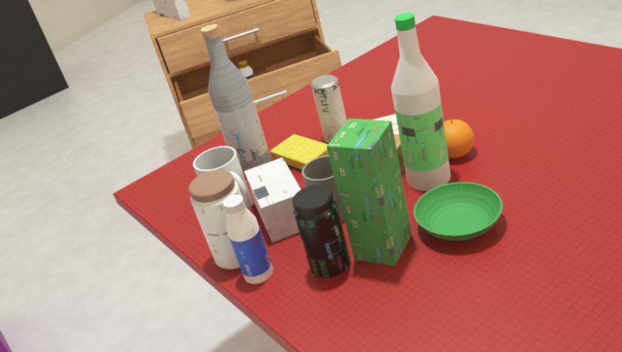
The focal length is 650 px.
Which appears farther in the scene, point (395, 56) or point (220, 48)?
point (395, 56)

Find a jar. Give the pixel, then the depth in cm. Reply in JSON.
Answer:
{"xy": [215, 213], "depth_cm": 99.4}

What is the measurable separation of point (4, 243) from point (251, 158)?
5.659 feet

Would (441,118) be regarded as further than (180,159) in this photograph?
No

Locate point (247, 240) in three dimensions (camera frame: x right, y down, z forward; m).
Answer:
(-0.095, 0.096, 0.975)

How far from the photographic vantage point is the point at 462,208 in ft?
3.460

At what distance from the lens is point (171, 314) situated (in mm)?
2001

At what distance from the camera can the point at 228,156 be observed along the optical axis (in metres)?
1.195

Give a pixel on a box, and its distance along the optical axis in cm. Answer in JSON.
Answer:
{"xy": [274, 197], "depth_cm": 107.5}

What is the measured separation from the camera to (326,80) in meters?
1.264

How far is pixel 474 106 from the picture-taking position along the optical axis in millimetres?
1323

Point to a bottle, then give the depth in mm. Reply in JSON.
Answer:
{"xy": [247, 240], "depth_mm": 976}

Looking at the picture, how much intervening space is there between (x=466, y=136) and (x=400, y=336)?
42.8cm

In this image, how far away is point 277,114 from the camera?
1492mm

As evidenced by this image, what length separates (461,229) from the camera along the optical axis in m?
1.012

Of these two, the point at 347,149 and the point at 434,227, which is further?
the point at 434,227

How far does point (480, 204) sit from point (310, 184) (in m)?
0.275

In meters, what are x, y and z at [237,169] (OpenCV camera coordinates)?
(-0.130, -0.011, 1.155)

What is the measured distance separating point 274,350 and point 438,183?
873 mm

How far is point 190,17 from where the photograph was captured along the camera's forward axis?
2.105 meters
